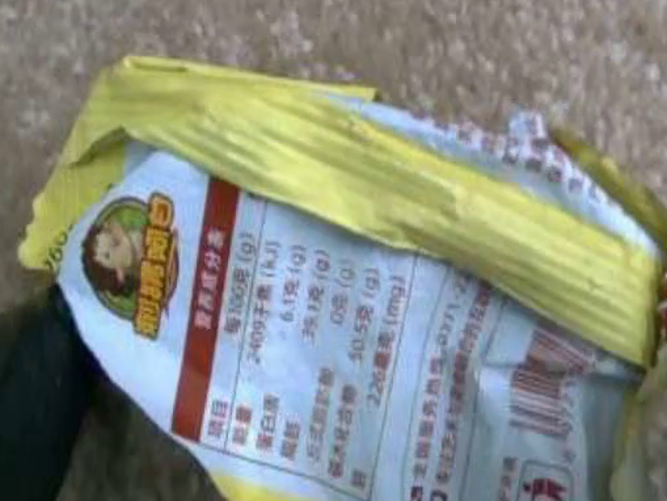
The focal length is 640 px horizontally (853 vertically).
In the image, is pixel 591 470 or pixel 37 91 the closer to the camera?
pixel 591 470

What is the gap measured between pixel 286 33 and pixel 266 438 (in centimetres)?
7.3

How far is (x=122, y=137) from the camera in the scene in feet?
0.340

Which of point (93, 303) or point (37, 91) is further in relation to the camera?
point (37, 91)

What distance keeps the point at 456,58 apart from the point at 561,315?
0.064m

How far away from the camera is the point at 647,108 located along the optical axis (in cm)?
14.3

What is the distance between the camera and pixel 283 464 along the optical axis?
98 mm

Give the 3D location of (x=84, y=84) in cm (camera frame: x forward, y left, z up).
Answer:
(13.3, 5.2, 2.6)

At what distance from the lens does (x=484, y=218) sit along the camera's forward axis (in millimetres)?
95

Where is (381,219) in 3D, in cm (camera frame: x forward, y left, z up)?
(9.8, -0.7, 0.4)

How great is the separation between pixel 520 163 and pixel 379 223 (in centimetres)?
2.3

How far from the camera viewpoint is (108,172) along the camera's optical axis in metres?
0.105

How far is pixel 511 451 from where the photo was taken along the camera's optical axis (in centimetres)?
9.5

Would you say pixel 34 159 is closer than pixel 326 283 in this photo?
No

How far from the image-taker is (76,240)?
0.102 meters

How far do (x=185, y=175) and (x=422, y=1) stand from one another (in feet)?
0.242

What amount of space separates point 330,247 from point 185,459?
0.129ft

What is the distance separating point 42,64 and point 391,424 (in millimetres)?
94

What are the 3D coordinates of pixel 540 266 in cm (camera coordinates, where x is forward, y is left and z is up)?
(9.5, -3.1, -0.2)

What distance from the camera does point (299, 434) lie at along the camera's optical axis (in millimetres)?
98

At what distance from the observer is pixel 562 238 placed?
9.6 centimetres
